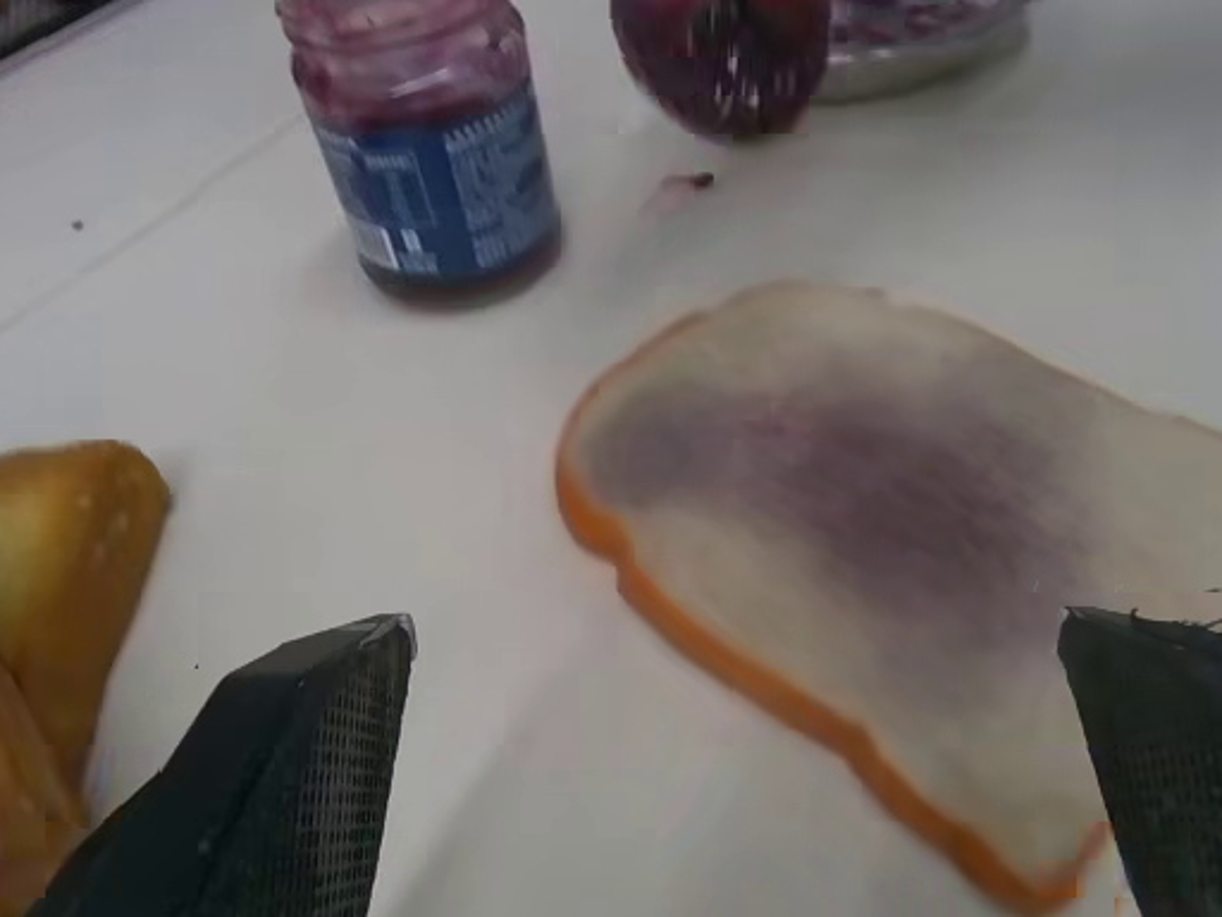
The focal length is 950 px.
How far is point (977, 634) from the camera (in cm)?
16.2
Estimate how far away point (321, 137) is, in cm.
22.1
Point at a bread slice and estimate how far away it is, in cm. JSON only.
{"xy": [838, 488], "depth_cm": 18.5}
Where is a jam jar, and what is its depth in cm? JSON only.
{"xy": [409, 70], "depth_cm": 20.4}
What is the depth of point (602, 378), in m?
0.21
